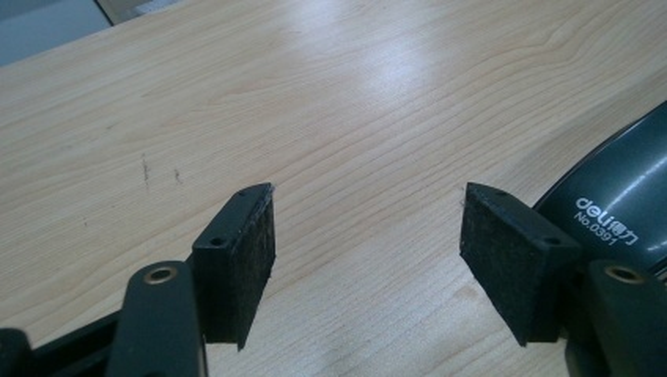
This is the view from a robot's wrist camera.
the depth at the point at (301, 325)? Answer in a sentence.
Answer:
The point at (301, 325) is at a depth of 16.0 centimeters.
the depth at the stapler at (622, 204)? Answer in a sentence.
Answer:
The stapler at (622, 204) is at a depth of 11.4 centimeters.
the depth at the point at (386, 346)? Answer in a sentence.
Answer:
The point at (386, 346) is at a depth of 15.0 centimeters.
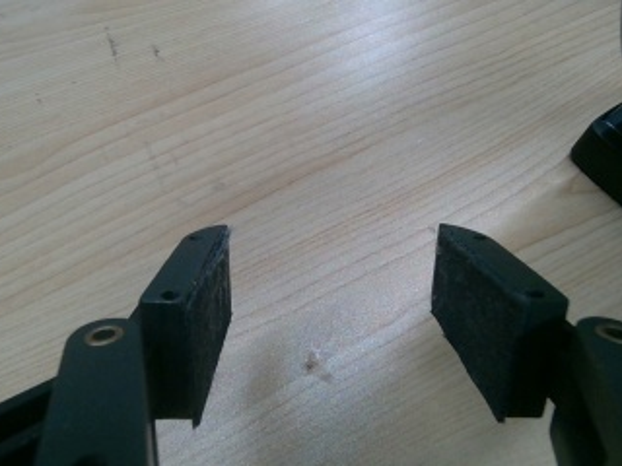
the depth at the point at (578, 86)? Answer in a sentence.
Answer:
The point at (578, 86) is at a depth of 19.2 centimeters.
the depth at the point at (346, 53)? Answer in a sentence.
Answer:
The point at (346, 53) is at a depth of 21.1 centimeters.
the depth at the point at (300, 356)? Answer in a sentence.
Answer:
The point at (300, 356) is at a depth of 13.5 centimeters.
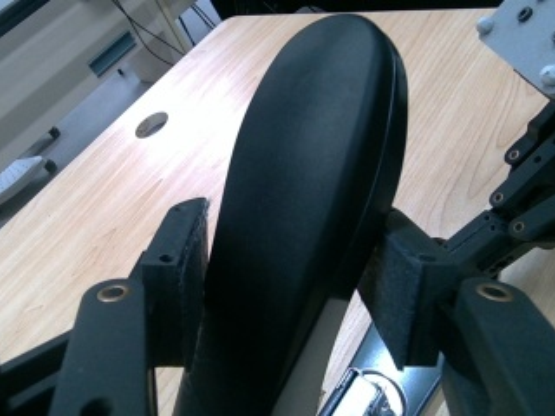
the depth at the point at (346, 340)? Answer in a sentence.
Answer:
The point at (346, 340) is at a depth of 23.5 centimeters.
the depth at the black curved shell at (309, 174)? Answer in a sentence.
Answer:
The black curved shell at (309, 174) is at a depth of 8.0 centimeters.
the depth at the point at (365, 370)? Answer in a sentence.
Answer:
The point at (365, 370) is at a depth of 20.6 centimeters.
